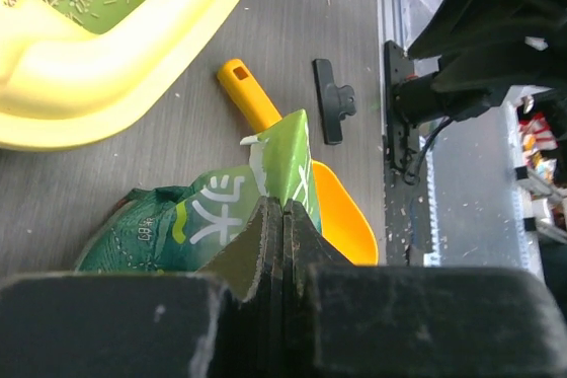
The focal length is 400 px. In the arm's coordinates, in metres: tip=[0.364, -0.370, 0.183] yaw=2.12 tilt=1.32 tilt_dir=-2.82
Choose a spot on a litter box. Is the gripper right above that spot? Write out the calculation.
Litter box: pixel (53, 83)
Where the gripper would land: (234, 217)
Gap right in the image ≈ -0.073 m
Gap up in the image ≈ 0.049 m
Image right, in the arm's axes = (cos(yaw), sin(yaw)) = (cos(2.12), sin(2.12)) = (-0.522, 0.853)
Image up, in the arm's axes = (-sin(yaw), cos(yaw)) = (-0.853, -0.522)
Move = gap right × image right + gap up × image up = -0.073 × (-0.522, 0.853) + 0.049 × (-0.853, -0.522) = (-0.004, -0.088) m
Target = tip + move = (0.364, -0.370) + (-0.004, -0.088) = (0.360, -0.458) m
Length of the move = √((-0.004)² + (-0.088)²) = 0.088 m
Lined up (within 0.02 m)? 0.088 ≥ 0.02, so no
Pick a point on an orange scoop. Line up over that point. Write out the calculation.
Orange scoop: pixel (345, 227)
Where the gripper would land: (234, 217)
Gap right in the image ≈ 0.190 m
Gap up in the image ≈ 0.031 m, after correcting for the viewing angle (in raw pixels, the point is below the landing spot)
Image right, in the arm's axes = (cos(yaw), sin(yaw)) = (cos(2.12), sin(2.12)) = (-0.522, 0.853)
Image up, in the arm's axes = (-sin(yaw), cos(yaw)) = (-0.853, -0.522)
Move = gap right × image right + gap up × image up = 0.190 × (-0.522, 0.853) + 0.031 × (-0.853, -0.522) = (-0.126, 0.146) m
Target = tip + move = (0.364, -0.370) + (-0.126, 0.146) = (0.238, -0.224) m
Length of the move = √((-0.126)² + 0.146²) = 0.193 m
Already lined up (within 0.02 m)? 0.193 ≥ 0.02, so no
